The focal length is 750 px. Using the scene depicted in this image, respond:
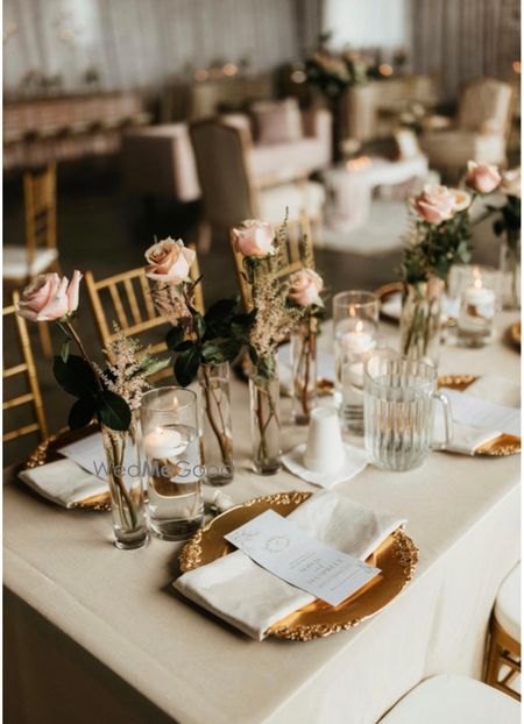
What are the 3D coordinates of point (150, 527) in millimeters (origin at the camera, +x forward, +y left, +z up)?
(1317, 196, -293)

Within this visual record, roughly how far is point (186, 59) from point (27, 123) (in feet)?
8.62

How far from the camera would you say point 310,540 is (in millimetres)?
1261

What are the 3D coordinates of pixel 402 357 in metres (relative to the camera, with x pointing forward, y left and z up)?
(1.57, -0.29, 0.01)

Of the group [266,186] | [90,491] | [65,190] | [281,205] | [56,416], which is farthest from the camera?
[65,190]

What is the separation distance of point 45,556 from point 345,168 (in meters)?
5.42

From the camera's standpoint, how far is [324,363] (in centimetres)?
194

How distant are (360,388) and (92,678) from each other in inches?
32.7

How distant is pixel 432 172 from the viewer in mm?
7559

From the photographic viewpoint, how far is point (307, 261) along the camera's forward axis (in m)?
1.61

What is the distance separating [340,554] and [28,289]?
2.14 ft

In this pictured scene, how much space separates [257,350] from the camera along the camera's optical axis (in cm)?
138

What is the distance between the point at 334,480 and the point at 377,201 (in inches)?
232

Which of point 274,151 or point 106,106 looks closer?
point 274,151

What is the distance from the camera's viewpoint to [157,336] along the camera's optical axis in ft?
12.3

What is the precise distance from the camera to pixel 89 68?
884 centimetres

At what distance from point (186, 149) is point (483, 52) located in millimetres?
5586

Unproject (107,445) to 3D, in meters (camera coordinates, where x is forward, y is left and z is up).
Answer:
(1.19, 0.25, -0.13)

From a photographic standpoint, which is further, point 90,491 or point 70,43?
point 70,43

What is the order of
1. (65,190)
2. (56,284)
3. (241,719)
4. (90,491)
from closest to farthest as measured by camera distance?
(241,719) → (56,284) → (90,491) → (65,190)

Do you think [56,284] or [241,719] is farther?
[56,284]

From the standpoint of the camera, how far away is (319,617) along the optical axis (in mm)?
1088

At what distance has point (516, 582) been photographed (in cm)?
156
